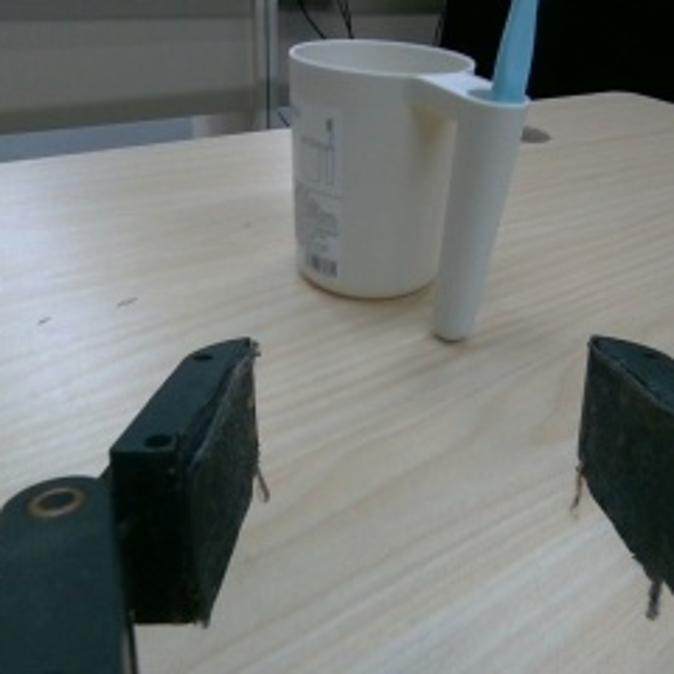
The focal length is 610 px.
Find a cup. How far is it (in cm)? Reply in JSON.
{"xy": [405, 139], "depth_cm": 23.0}
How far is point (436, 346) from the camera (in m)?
0.250
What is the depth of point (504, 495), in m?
0.189
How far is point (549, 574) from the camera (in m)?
0.167
